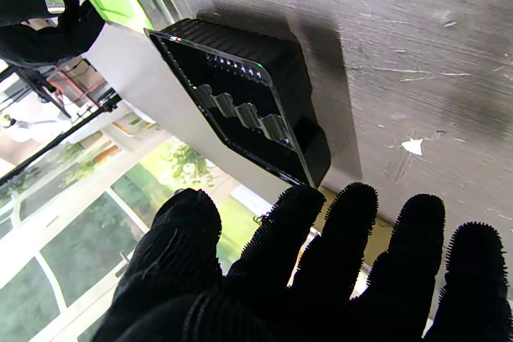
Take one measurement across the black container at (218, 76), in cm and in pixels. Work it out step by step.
Actual size ≈ 15.2 cm
Edge pixels: (210, 22), (321, 180)
Size in the image = √((321 - 210)² + (180 - 22)²) = 193 px
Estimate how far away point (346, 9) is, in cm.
14.9
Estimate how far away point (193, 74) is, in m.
0.28
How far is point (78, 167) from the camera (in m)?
0.92
